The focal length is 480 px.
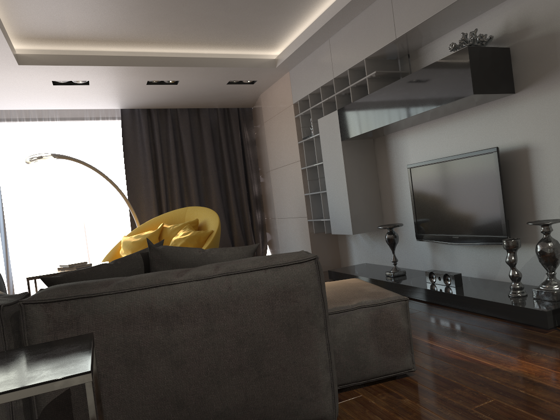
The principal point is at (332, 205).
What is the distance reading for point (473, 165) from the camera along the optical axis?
3.59m

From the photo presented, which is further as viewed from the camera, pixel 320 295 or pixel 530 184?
pixel 530 184

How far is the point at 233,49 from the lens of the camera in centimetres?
541

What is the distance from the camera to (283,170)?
6458 mm

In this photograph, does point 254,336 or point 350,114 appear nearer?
point 254,336

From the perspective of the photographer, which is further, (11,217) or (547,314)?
(11,217)

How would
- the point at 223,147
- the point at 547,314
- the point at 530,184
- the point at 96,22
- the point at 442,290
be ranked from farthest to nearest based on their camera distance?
the point at 223,147 > the point at 96,22 > the point at 442,290 > the point at 530,184 > the point at 547,314

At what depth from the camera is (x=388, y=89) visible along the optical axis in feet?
13.2

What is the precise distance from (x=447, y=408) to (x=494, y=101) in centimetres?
234

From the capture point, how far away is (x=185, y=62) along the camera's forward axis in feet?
17.2

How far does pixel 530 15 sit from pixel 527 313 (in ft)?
6.28

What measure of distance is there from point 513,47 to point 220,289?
2657 mm

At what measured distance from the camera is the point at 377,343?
222 centimetres

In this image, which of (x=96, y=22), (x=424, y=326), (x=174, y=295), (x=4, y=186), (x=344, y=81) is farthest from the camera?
(x=4, y=186)

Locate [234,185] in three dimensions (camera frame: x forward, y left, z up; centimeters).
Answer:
(779, 159, 32)

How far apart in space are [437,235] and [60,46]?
159 inches

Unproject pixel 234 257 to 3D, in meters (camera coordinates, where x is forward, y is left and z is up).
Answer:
(2.09, 0.43, -0.23)

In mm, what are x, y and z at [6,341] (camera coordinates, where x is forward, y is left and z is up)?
(1576, 1069, -447)

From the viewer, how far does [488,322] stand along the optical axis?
3.02 m

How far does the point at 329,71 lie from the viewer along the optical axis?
495cm

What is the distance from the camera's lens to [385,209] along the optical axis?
5.01m

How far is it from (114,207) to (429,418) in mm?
6401

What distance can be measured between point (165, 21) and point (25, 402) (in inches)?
145
